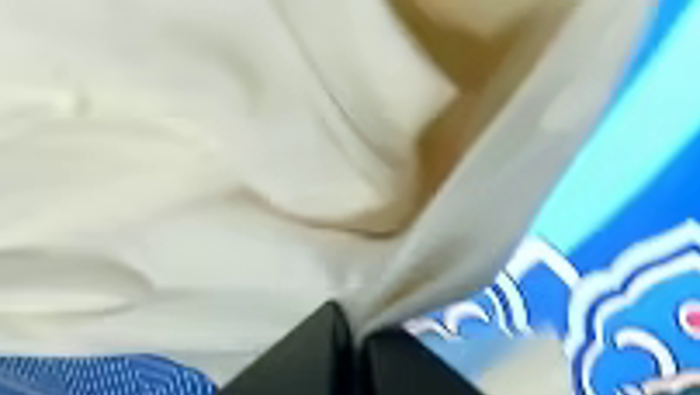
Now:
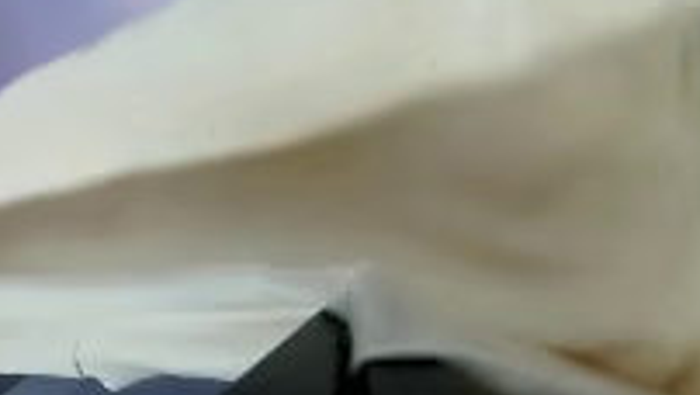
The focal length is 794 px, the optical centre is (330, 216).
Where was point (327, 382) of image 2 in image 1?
on the gripper
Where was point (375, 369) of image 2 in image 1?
on the gripper
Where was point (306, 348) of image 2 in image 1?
on the gripper
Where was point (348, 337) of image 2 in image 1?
on the gripper
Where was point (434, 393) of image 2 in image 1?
on the gripper
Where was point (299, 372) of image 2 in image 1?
on the gripper
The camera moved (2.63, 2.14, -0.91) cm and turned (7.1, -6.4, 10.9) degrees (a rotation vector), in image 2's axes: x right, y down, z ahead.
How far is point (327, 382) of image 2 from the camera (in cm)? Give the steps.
Match in image 1: it moves with the camera, so can't triangulate
Depth by eye ~ 12.4 cm
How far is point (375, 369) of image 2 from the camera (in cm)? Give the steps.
Match in image 1: it moves with the camera, so can't triangulate
Depth by eye ~ 12.9 cm
